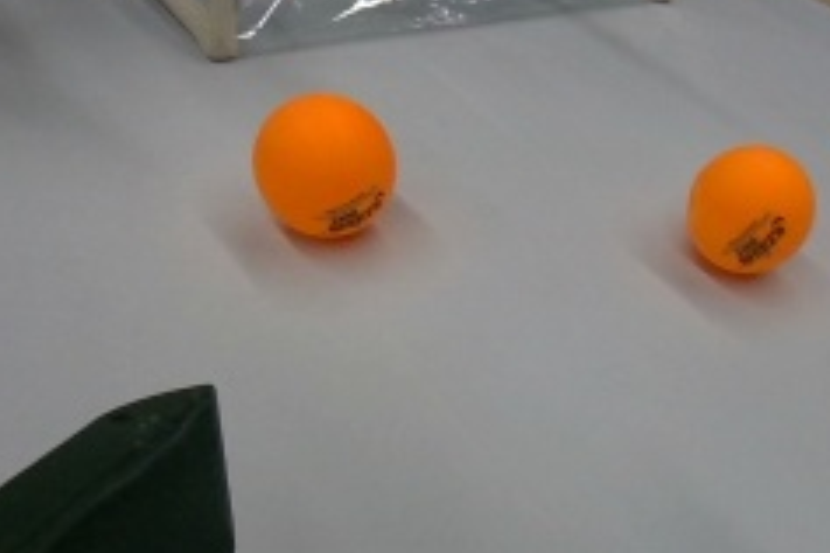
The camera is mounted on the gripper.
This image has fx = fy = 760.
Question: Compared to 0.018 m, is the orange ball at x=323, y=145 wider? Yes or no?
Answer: yes

